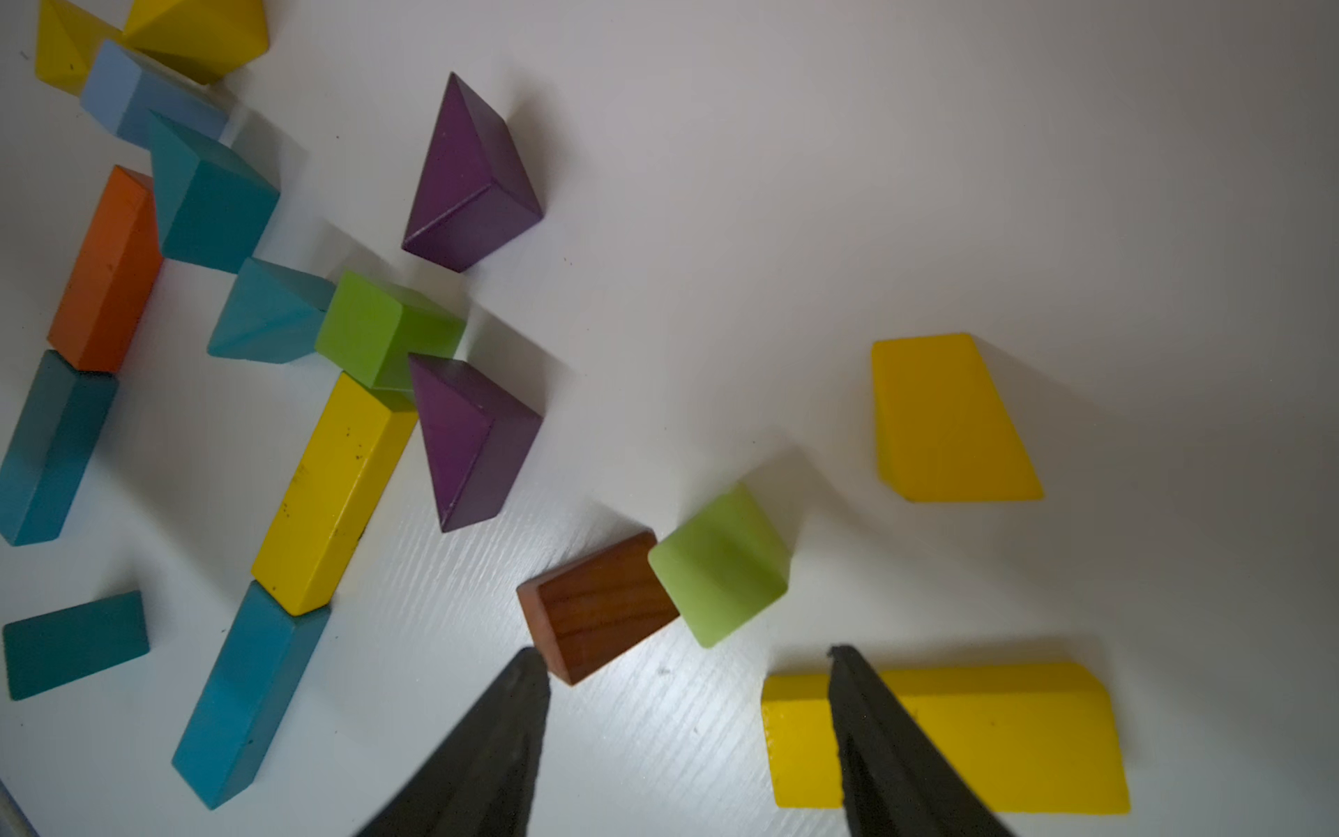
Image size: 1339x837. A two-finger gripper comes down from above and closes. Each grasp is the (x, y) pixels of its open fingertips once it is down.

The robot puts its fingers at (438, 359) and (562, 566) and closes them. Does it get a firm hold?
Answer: No

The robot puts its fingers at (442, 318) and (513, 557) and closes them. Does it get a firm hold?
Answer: No

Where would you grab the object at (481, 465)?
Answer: [[424, 472], [582, 401]]

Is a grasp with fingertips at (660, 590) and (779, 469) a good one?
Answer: Yes

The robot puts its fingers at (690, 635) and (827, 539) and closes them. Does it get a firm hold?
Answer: Yes

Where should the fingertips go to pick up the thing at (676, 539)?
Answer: [[663, 596], [803, 493]]

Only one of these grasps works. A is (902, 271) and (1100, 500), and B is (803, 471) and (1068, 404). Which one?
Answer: B

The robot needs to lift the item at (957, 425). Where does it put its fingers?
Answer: [[831, 421], [1025, 395]]

